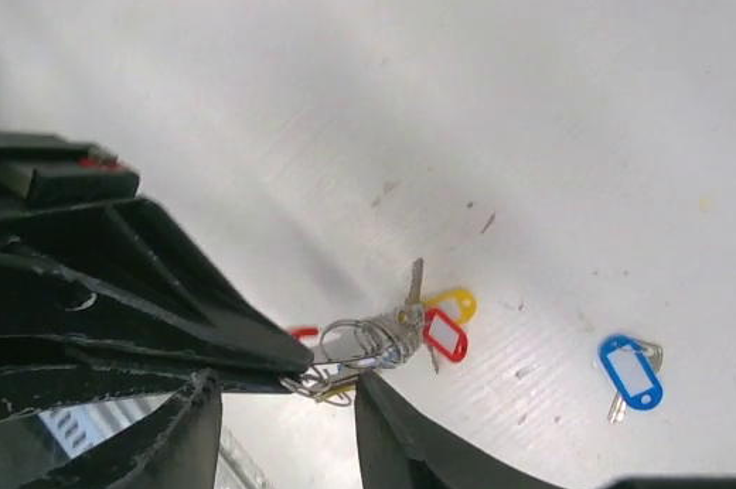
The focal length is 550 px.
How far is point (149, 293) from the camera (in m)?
0.163
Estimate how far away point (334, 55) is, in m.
0.369
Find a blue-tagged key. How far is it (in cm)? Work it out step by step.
Position in the image: (629, 369)
Opposite edges: (611, 335), (650, 409)
Size in pixels = sqrt((650 - 611)**2 + (409 - 335)**2) = 84 px
Actual size ~ 5.0 cm
Distance from the camera = focal length * actual size / size in pixels = 550 * 5.0 / 84 = 32.7 cm
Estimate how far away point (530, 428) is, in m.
0.350
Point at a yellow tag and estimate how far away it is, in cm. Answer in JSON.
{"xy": [459, 304], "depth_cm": 35.7}
